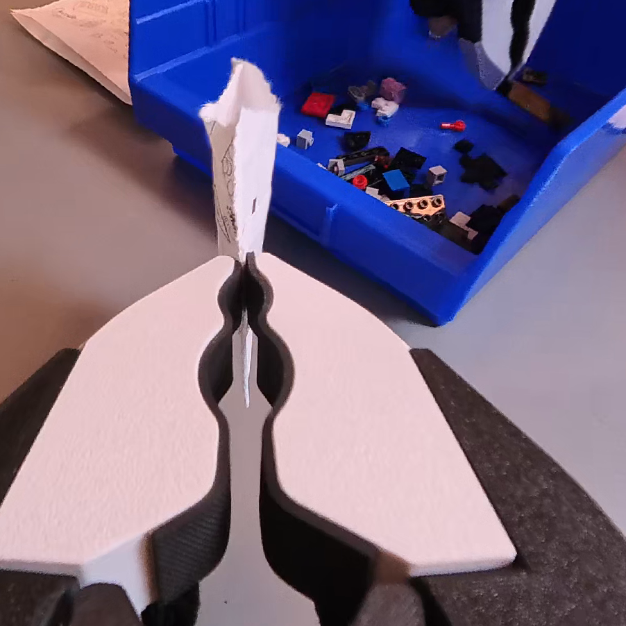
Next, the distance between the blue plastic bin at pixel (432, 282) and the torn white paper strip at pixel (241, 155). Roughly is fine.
5 inches
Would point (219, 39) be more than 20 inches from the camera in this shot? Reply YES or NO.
NO
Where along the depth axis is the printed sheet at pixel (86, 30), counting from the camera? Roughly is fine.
16 inches
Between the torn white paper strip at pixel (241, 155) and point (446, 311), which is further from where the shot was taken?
point (446, 311)
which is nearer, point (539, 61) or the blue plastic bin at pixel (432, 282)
the blue plastic bin at pixel (432, 282)
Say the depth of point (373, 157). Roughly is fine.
13 inches
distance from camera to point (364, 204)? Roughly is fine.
9 inches
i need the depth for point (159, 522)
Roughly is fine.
3 inches
